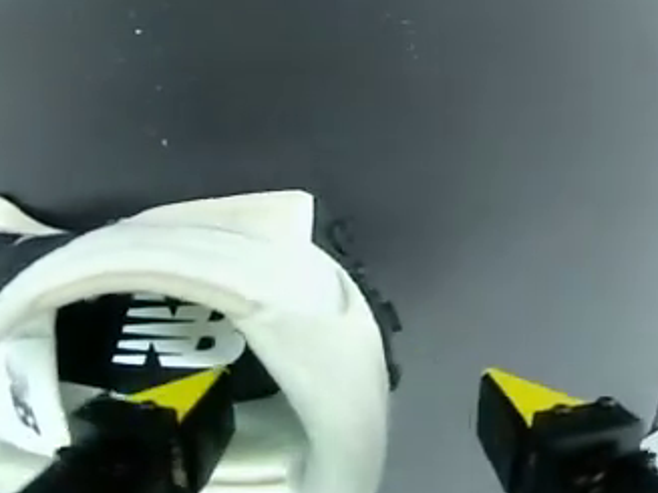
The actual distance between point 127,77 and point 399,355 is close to 18.0 cm.
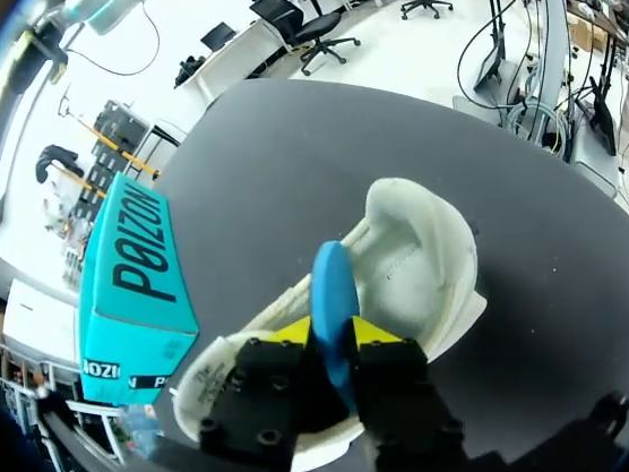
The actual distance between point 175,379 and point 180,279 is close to 17.0 cm.
